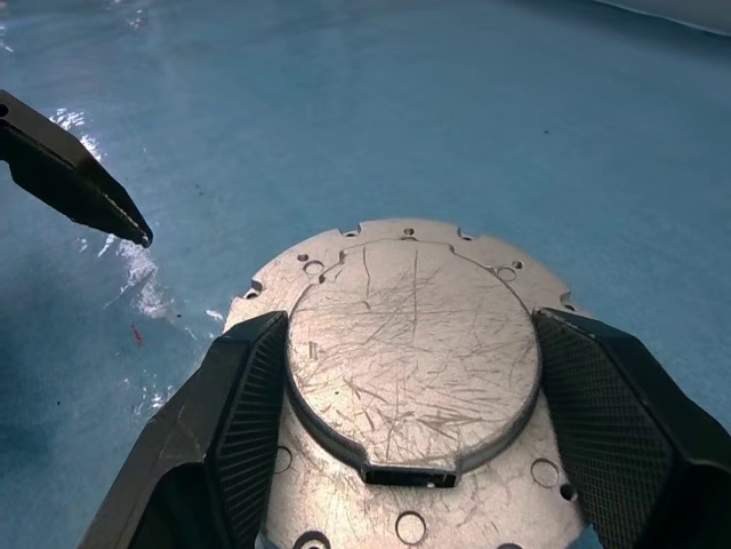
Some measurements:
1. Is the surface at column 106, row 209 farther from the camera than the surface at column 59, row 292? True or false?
False.
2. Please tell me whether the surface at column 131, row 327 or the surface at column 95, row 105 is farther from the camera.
The surface at column 95, row 105.
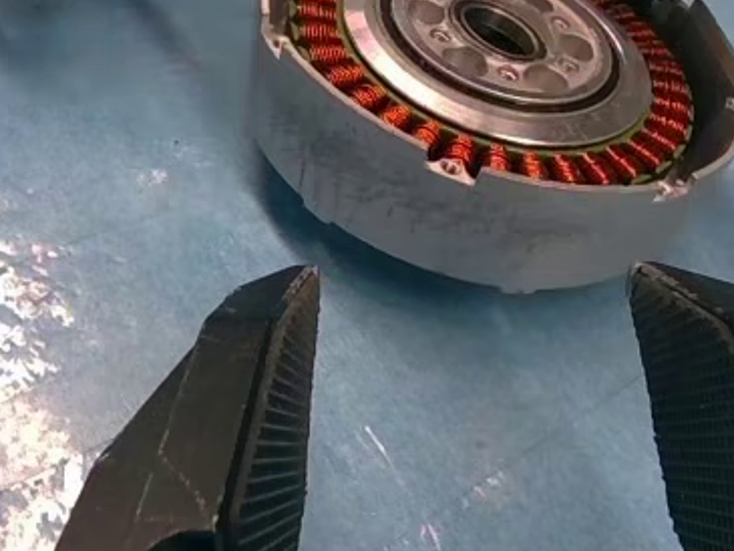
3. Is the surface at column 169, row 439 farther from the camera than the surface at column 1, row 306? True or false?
False.
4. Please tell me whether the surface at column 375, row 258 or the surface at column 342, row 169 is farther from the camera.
The surface at column 375, row 258.
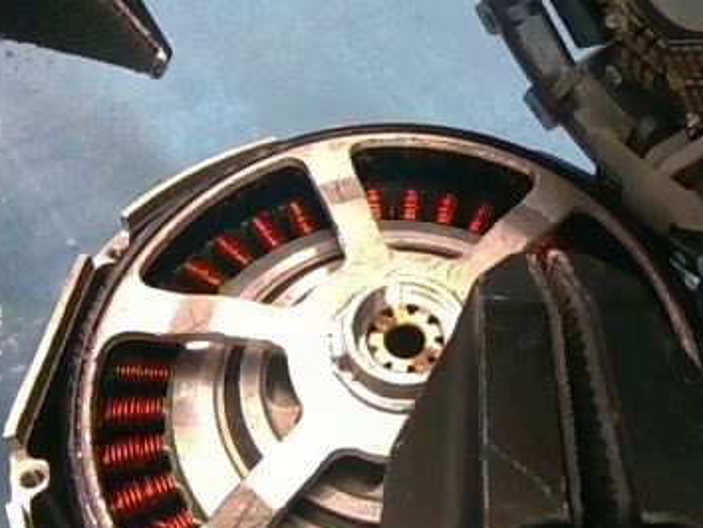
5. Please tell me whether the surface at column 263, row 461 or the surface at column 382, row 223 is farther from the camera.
The surface at column 382, row 223.
